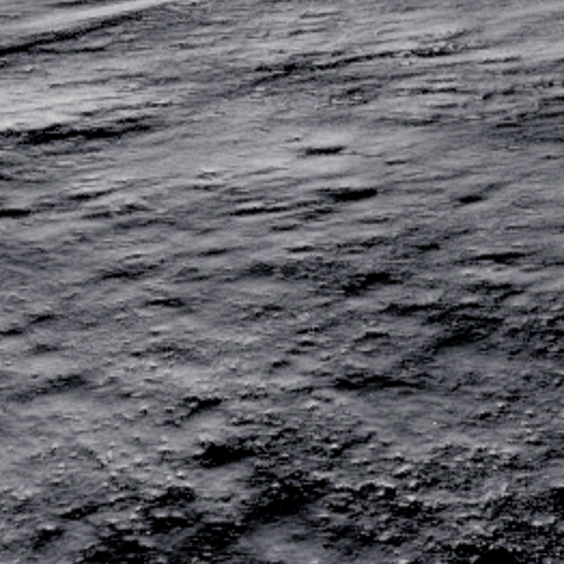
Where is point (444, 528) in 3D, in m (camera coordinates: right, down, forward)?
(1.71, 2.66, 7.42)

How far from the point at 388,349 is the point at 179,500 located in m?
4.01

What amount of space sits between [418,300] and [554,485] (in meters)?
4.08

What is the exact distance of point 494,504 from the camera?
7.67m

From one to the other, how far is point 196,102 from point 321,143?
7302 mm

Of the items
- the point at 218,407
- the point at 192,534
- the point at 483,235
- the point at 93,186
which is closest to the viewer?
the point at 192,534

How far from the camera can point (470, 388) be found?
945cm

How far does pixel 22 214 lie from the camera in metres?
16.6

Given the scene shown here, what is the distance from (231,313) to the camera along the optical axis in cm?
1154

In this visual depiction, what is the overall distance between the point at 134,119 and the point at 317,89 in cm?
606

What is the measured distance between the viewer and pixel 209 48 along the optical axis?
3108 cm

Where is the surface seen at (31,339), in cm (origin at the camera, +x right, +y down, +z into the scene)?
(-428, 98, 1123)

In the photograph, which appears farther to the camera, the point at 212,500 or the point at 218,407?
the point at 218,407

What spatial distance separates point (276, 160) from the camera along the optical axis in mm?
17791

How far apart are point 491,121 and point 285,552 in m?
13.6

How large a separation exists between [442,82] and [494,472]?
1567cm

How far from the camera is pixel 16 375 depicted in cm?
1028

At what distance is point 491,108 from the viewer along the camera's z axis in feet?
61.7

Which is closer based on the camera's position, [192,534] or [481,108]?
[192,534]

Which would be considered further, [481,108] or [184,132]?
[184,132]

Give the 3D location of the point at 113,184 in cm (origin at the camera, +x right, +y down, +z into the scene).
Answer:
(-445, -250, 1785)

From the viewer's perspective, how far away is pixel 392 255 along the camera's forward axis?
502 inches

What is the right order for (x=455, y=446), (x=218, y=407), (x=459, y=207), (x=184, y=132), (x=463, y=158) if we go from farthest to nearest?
(x=184, y=132), (x=463, y=158), (x=459, y=207), (x=218, y=407), (x=455, y=446)
